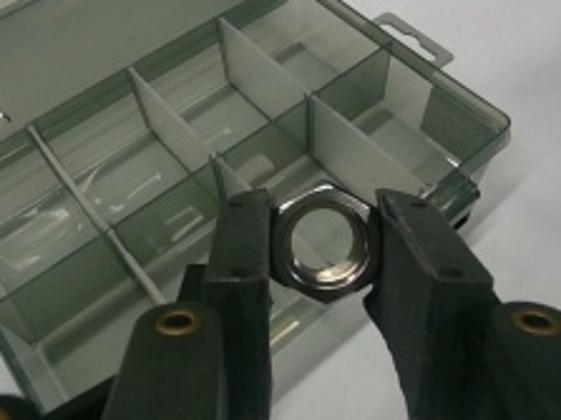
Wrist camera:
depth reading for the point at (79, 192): 23.5 cm.
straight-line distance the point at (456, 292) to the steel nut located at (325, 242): 16.7 cm.
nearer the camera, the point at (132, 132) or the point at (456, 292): The point at (456, 292).
